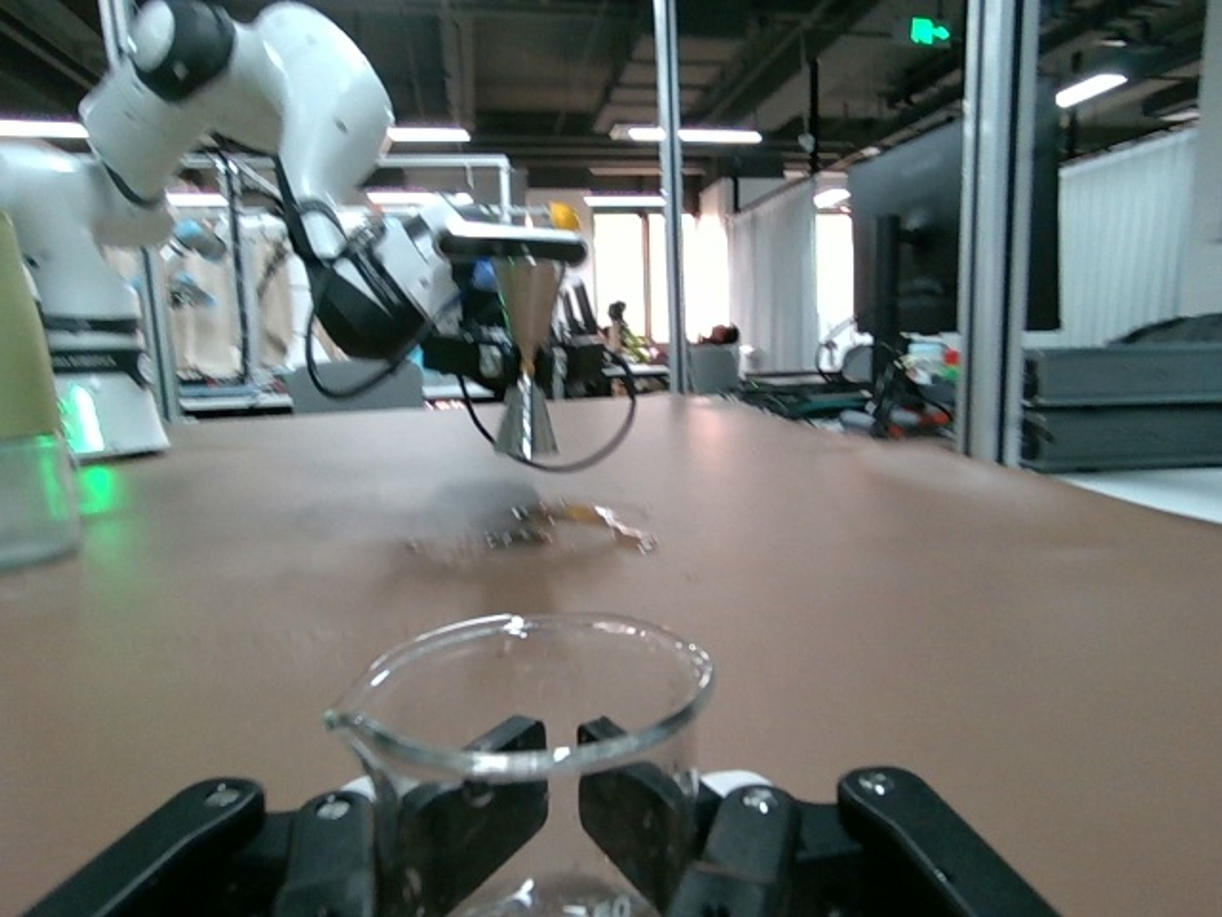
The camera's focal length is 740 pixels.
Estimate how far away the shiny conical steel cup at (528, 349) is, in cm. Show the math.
True size: about 13.9 cm
Edge pixels: (528, 256), (528, 459)
Size in the image = 459 - 256 = 203 px
Distance from the camera = focal length * true size / size in the image = 740 * 13.9 / 203 = 50.7 cm
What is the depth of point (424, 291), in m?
0.551
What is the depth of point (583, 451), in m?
0.925
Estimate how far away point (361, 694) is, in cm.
12.7
